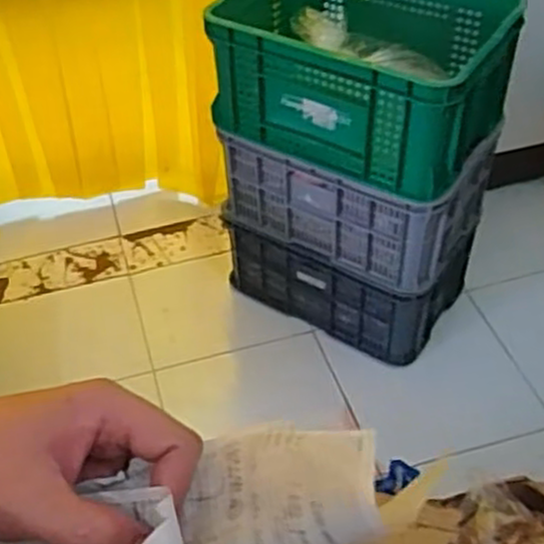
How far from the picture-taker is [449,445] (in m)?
1.592

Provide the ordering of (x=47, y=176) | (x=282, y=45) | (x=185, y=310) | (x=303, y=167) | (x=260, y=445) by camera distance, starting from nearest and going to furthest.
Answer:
(x=260, y=445) < (x=282, y=45) < (x=303, y=167) < (x=185, y=310) < (x=47, y=176)

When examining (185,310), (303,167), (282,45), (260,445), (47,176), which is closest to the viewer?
(260,445)

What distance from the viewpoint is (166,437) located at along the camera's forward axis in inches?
13.49

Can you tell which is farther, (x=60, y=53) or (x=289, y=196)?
(x=60, y=53)

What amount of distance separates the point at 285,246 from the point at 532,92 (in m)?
0.711

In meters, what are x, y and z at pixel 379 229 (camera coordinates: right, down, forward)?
(0.198, -0.081, 1.451)

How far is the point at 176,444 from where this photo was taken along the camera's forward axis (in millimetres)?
342

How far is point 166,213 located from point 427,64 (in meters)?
0.830

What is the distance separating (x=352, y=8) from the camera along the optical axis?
1.505m

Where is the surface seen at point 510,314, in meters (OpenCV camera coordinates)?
(0.526, 0.091, 1.762)

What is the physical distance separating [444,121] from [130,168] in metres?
1.041

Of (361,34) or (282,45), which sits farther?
(361,34)

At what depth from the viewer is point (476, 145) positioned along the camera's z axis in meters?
1.459

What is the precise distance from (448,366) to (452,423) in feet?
0.428

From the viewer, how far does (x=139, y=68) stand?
204.3cm

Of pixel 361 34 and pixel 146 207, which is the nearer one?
pixel 361 34

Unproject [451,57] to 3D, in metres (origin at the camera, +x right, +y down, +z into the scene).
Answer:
(0.340, -0.412, 1.478)

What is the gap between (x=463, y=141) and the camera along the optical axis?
4.673 ft

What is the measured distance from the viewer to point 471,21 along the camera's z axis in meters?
1.440

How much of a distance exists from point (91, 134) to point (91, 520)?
1.875 metres

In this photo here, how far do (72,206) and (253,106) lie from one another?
2.598ft

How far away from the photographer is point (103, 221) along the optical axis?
79.02 inches
